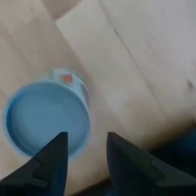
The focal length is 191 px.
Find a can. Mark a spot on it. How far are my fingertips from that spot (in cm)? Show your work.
Where the fingertips would meet: at (90, 137), depth ≈ 10.9 cm
Can: at (47, 120), depth ≈ 13.7 cm
Ahead = object depth - fingertip depth = 13.7 - 10.9 = 2.8 cm
Right of the fingertips ≈ -2.8 cm
Down from the fingertips ≈ -0.7 cm
Straight-line distance = √(ahead² + right² + down²) = √(2.8² + (-2.8)² + (-0.7)²) = 4.0 cm
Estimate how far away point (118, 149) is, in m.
0.09
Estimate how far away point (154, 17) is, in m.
0.18
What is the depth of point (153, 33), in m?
0.18
